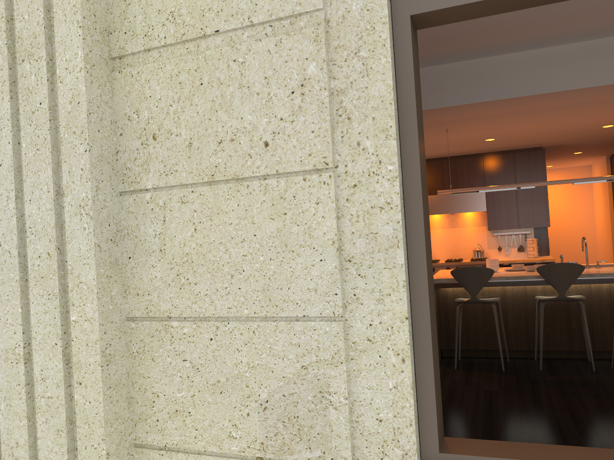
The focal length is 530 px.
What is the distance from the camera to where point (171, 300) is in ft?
7.12

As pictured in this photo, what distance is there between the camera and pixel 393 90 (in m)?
1.85

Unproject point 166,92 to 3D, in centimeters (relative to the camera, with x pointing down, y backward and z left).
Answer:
(-56, -217, 57)

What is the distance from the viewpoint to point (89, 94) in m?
2.15

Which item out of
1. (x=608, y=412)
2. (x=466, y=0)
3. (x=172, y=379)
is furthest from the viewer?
(x=608, y=412)

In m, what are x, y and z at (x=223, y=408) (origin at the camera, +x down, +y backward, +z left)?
(0.70, -2.08, 0.33)

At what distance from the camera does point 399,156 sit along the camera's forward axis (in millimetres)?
1870

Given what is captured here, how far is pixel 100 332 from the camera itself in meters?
2.12

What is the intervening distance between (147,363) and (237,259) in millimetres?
623

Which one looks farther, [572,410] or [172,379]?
[572,410]

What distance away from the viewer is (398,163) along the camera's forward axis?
185cm

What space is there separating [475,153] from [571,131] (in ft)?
5.49

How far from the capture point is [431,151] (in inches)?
309

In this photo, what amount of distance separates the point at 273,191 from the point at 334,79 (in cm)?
47

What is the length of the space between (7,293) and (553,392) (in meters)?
4.17

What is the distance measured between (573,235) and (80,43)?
11339mm

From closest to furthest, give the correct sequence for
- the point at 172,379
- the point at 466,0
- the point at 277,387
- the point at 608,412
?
the point at 466,0
the point at 277,387
the point at 172,379
the point at 608,412

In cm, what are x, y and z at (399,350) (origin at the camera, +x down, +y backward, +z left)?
(42, -185, -32)

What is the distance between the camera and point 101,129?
2.20 m

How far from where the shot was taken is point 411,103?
1875mm

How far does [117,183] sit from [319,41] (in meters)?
1.04

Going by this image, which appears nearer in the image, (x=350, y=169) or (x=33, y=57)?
(x=350, y=169)
